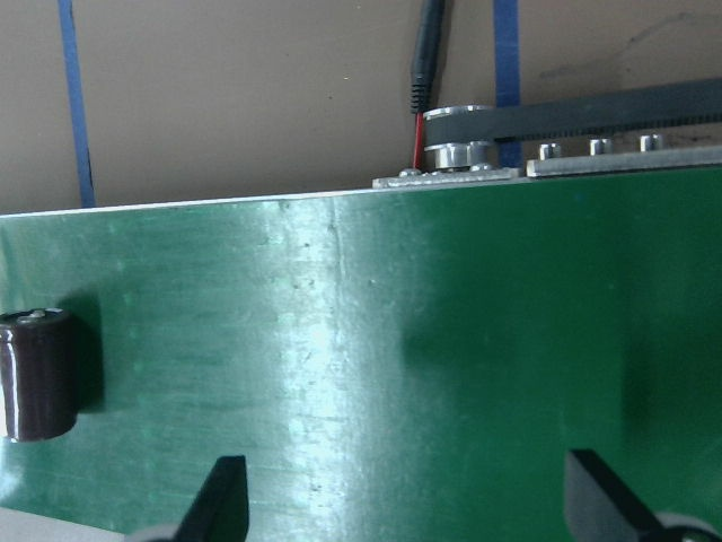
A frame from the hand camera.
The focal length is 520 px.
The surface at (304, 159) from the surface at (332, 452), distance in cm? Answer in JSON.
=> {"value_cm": 13.8}
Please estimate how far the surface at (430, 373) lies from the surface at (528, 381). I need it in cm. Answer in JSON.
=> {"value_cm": 3.3}
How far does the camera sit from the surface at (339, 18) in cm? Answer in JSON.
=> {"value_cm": 24.1}
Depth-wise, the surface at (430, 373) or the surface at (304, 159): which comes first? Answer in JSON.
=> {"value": "surface at (430, 373)"}
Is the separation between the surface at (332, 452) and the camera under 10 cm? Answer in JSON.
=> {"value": false}
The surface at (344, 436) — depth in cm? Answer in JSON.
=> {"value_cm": 19.6}
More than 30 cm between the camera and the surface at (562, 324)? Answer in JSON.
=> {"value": false}
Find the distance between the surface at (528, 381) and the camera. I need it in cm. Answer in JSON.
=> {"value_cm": 17.1}
